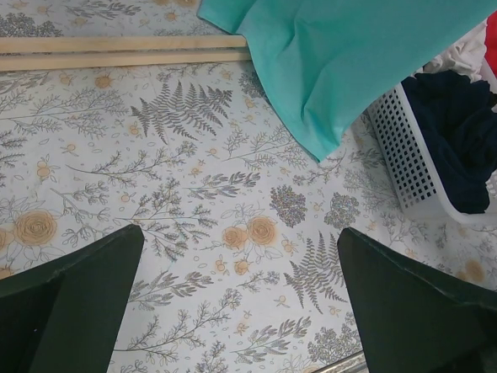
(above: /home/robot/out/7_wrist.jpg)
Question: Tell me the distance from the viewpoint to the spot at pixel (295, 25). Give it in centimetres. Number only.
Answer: 51.9

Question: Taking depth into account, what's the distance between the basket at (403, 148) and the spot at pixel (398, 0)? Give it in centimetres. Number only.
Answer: 21.6

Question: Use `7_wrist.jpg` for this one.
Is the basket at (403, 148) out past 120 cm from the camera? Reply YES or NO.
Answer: NO.

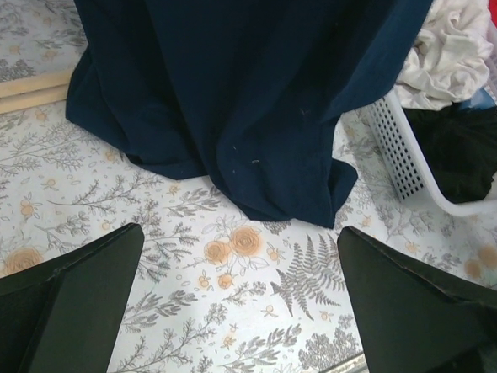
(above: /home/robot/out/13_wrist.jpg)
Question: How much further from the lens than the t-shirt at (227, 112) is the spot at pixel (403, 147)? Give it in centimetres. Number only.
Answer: 11.4

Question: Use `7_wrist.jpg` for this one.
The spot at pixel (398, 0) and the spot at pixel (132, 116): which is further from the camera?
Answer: spot at pixel (132, 116)

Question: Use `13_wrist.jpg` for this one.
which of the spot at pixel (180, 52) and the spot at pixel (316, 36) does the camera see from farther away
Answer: spot at pixel (180, 52)

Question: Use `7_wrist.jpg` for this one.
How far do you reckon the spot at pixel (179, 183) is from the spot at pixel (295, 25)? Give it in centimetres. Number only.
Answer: 31.4

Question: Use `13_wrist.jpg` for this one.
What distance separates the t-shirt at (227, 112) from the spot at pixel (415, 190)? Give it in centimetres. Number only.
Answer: 28.9

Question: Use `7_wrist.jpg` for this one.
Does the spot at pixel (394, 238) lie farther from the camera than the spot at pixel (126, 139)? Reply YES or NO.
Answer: YES.

